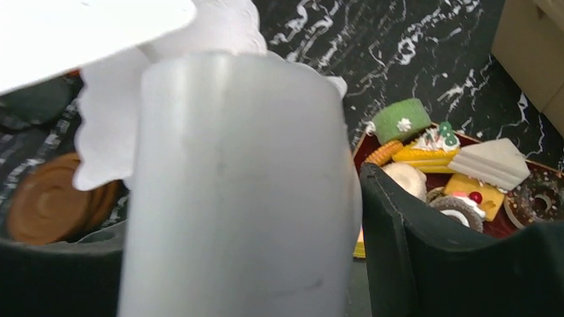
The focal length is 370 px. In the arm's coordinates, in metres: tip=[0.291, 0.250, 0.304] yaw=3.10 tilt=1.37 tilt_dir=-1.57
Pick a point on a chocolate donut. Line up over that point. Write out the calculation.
Chocolate donut: pixel (549, 199)
Where the gripper would land: (360, 266)
Error right in the image ≈ 0.196 m
Error up in the image ≈ 0.052 m
Image right, in the arm's axes = (cos(yaw), sin(yaw)) = (cos(3.10), sin(3.10)) = (-0.999, 0.042)
Image up, in the arm's axes = (-sin(yaw), cos(yaw)) = (-0.042, -0.999)
Move = error right * image right + error up * image up = 0.196 * (-0.999, 0.042) + 0.052 * (-0.042, -0.999) = (-0.198, -0.044) m
Goal = tip + move = (0.291, 0.250) + (-0.198, -0.044) = (0.093, 0.206) m
Distance to move = sqrt((-0.198)^2 + (-0.044)^2) = 0.203 m
Already lined up (within 0.02 m)? 0.203 >= 0.02, so no
